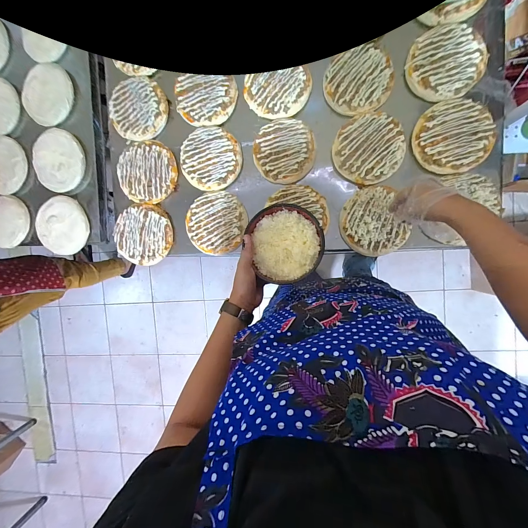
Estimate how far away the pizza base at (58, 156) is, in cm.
68.9
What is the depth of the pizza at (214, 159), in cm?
62.0
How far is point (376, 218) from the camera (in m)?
0.558
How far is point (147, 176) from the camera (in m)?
0.635
